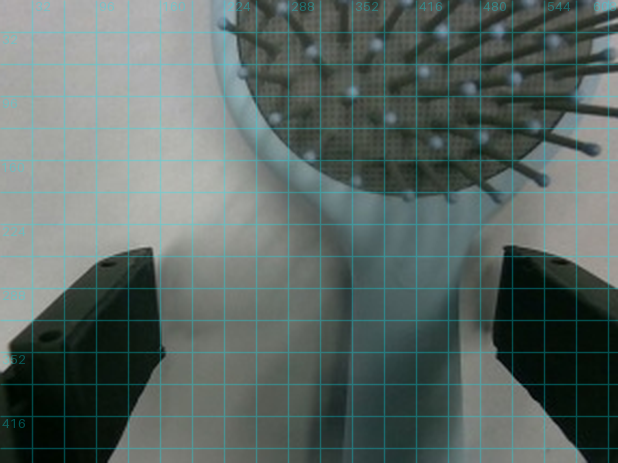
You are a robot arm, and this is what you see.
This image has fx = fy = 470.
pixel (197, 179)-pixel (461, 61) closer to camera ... pixel (461, 61)
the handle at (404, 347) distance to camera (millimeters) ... 82
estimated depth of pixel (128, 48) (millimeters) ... 103
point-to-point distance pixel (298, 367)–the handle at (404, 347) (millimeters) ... 36
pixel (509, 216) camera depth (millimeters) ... 109
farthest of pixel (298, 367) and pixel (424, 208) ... pixel (298, 367)
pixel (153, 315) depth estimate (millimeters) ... 88
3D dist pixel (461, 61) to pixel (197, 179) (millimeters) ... 61
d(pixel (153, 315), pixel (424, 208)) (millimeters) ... 54
